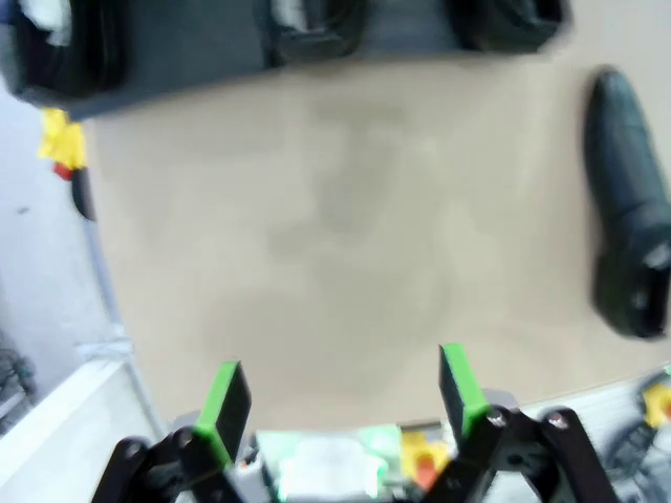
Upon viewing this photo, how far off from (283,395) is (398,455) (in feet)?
0.974

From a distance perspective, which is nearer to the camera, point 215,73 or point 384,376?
point 215,73

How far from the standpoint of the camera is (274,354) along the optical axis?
1.334 ft

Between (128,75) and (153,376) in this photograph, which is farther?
(153,376)

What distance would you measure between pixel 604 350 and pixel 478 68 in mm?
354

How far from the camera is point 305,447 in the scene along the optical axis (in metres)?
0.581

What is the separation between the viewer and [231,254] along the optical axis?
14.87 inches

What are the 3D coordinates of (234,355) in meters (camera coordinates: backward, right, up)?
(-0.412, -0.117, -0.111)

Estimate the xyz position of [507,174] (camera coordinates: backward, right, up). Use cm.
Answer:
(-33.3, 16.2, 7.9)

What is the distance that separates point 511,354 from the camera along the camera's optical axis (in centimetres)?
38.4

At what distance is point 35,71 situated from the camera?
20.4 centimetres

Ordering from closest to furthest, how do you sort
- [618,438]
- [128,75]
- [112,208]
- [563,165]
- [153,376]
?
1. [128,75]
2. [563,165]
3. [112,208]
4. [153,376]
5. [618,438]

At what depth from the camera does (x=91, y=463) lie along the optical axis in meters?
1.156

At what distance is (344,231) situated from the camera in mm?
362

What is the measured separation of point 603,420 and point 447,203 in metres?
0.594

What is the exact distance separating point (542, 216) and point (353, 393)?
0.912ft

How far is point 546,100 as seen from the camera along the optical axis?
0.308 meters

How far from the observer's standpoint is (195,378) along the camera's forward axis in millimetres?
427

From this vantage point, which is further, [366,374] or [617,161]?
[366,374]

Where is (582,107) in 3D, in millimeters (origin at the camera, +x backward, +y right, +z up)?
(-305, 245, 150)

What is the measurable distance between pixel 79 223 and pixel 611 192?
173.0cm

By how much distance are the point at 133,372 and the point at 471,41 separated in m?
1.802

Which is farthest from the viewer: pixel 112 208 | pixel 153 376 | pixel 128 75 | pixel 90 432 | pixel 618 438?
pixel 90 432
